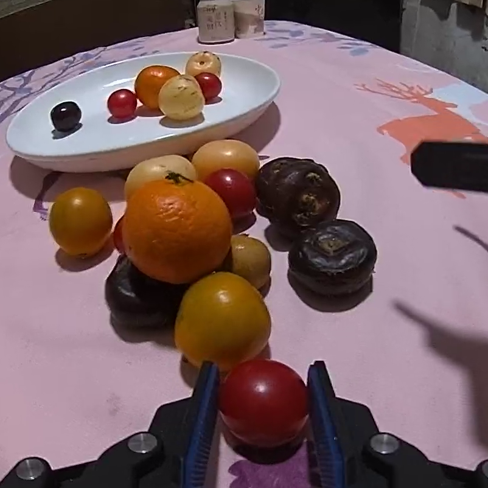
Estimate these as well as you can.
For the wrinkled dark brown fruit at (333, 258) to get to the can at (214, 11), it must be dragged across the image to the left.
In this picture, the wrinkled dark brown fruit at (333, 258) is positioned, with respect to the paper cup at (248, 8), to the right.
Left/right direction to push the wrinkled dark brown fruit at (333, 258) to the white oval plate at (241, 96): left.
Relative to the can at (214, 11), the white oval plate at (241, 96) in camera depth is closer.
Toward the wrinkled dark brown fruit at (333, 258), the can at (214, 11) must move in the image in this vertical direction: down.
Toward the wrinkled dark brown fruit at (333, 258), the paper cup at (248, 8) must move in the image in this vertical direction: down.
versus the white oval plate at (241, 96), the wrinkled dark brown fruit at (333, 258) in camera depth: closer
